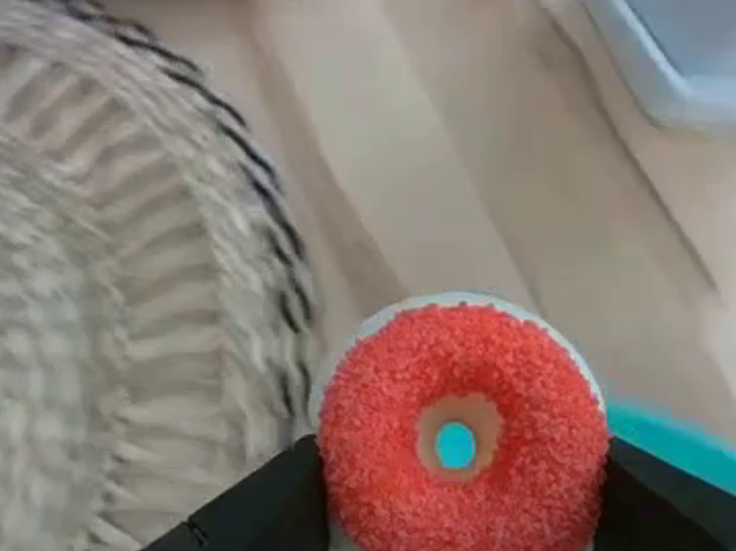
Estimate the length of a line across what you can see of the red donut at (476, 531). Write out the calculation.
True size ≈ 4.1 cm
Opposite edges: (320, 450), (605, 450)
Size in pixels = 605 - 320 = 285 px
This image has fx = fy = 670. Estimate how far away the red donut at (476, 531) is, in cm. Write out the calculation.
Distance from the camera = focal length × true size / size in pixels = 670 × 4.1 / 285 = 9.6 cm
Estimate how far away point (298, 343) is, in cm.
21.8
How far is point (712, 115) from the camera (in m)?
0.219
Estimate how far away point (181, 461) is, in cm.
21.2
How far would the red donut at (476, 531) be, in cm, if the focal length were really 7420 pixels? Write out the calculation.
Distance from the camera = focal length × true size / size in pixels = 7420 × 4.1 / 285 = 106.7 cm
